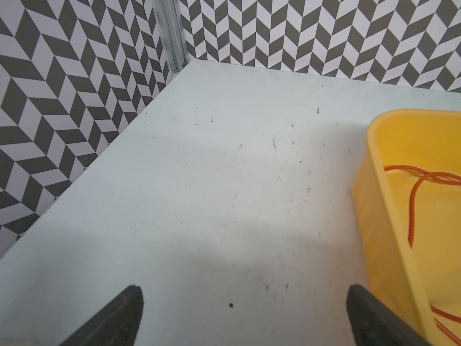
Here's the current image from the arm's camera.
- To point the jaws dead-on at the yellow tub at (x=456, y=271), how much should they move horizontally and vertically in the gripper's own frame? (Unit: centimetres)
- Right 19.5cm, down 6.5cm
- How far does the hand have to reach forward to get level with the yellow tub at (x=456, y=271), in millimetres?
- Approx. 68mm
